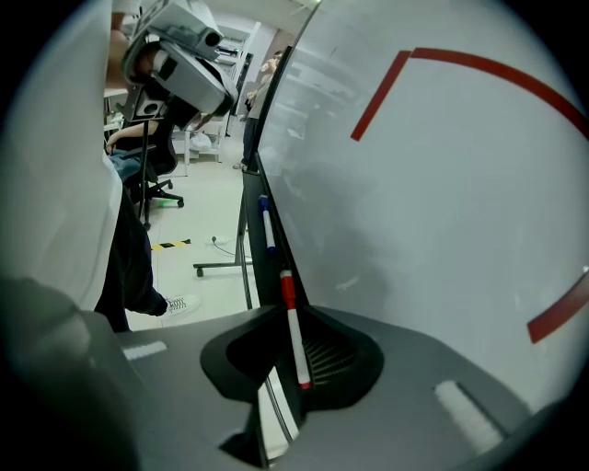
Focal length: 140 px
**Tell me how far into the scene the spot at pixel <256, 252> sits, measured from the camera. [cm]**
16.4 centimeters, roughly.

**How far does the blue cap at <264, 202> lie from the point of view of this shot, in cm?**
About 21.9 centimeters from the camera.

**Need the closer of the dark metal tray at <265, 262> and the spot at pixel <326, 274> to the camera.**
Should be the spot at pixel <326, 274>.

**If you stretched a string from the blue cap at <264, 202> straight to the spot at pixel <258, 124>, how long would it be, in cm?**
Estimated: 30.2 centimeters.

**Report the depth value at the spot at pixel <228, 158>. [cm]**
It's about 176.3 centimeters away.

